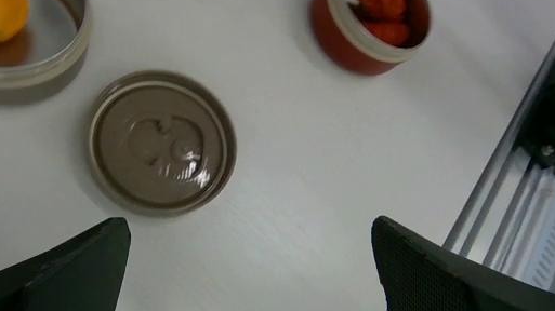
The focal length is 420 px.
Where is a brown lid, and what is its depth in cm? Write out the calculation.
Location: (162, 138)
Endpoints: (89, 143), (235, 143)
Size in the image = 235 - 89 = 146 px
True size ≈ 11.3 cm
Depth = focal length * true size / size in the image = 420 * 11.3 / 146 = 32.5 cm
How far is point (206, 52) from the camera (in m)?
0.38
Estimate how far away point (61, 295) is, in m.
0.10
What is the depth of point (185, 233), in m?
0.33
